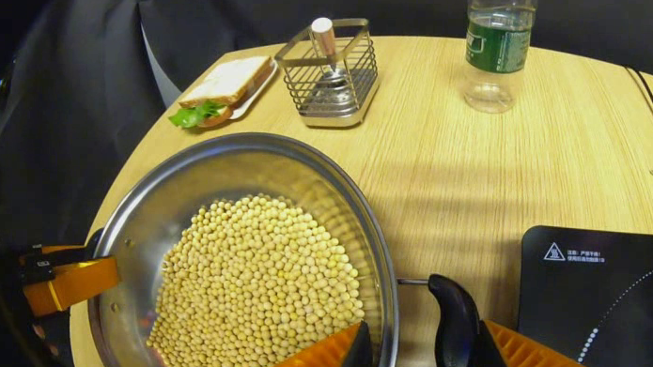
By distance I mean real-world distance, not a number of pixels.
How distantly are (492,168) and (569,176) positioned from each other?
0.06m

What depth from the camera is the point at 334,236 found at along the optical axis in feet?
0.58

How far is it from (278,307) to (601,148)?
0.883 feet

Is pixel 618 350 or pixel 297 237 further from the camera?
pixel 297 237

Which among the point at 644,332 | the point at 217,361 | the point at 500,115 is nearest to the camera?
the point at 644,332

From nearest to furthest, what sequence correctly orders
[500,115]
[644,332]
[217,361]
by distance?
1. [644,332]
2. [217,361]
3. [500,115]

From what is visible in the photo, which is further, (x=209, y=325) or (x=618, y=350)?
(x=209, y=325)

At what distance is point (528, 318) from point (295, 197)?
154 mm

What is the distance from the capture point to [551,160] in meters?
0.17

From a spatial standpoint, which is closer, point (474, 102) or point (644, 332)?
point (644, 332)

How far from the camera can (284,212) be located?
0.658ft

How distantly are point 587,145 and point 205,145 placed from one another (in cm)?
28.5

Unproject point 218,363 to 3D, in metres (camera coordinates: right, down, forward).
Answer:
(-0.079, 0.121, 0.149)

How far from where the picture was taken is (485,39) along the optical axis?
16.6 cm

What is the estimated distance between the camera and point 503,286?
133 millimetres

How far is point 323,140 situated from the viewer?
25.0 cm

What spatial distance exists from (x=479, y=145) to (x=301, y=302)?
17.3cm

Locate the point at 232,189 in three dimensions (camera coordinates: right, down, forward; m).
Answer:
(-0.070, 0.004, 0.215)

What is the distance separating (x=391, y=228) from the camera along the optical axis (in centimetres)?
18.0

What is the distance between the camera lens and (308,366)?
3.78 inches

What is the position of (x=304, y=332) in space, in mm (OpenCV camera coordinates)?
(-18, 92, 149)

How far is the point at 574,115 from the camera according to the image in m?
0.19

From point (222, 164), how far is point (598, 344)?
0.797ft
